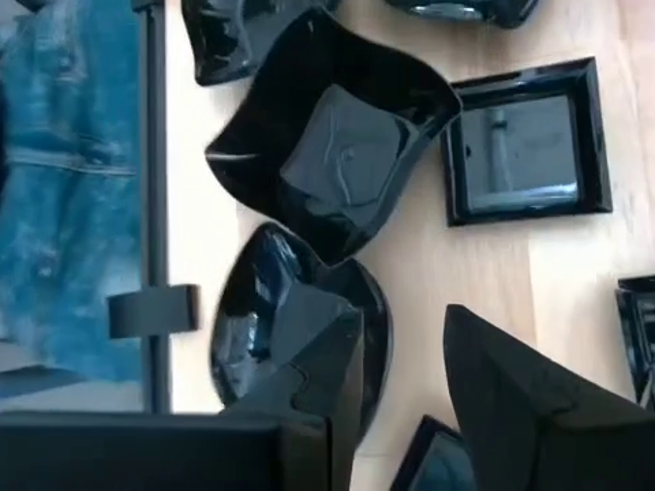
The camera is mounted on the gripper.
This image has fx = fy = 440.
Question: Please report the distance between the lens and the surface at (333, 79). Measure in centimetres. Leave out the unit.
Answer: 21.0

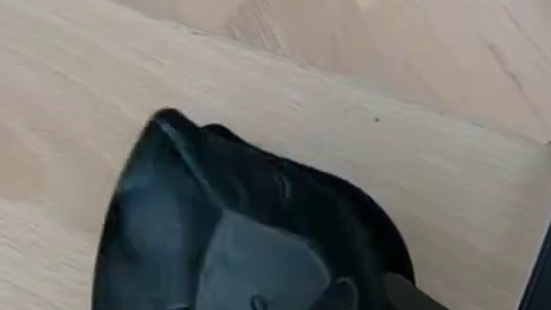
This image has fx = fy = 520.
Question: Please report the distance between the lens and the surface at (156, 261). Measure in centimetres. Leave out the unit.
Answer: 12.5

